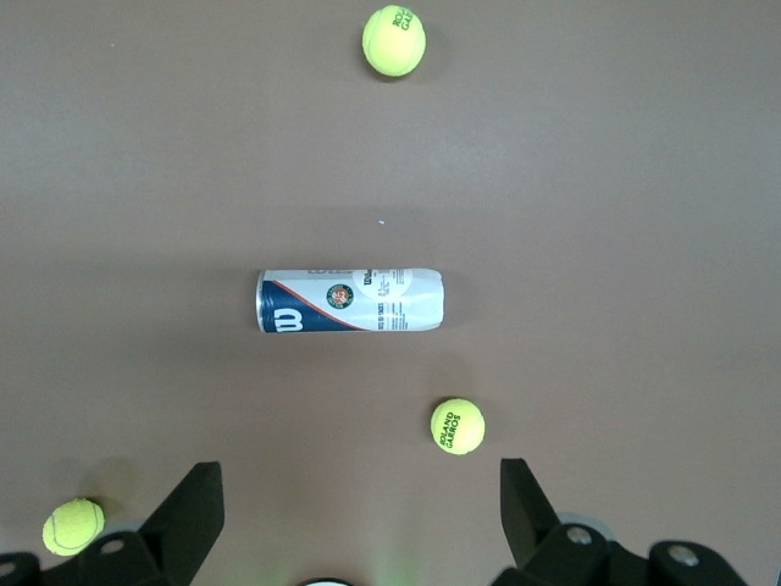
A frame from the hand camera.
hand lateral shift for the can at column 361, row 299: 2.1 centimetres left.
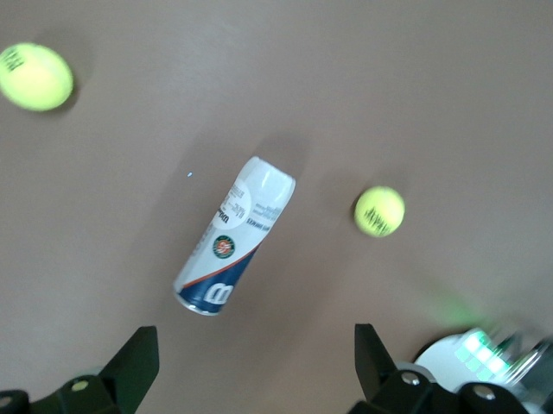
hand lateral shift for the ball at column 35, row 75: 24.3 centimetres left.
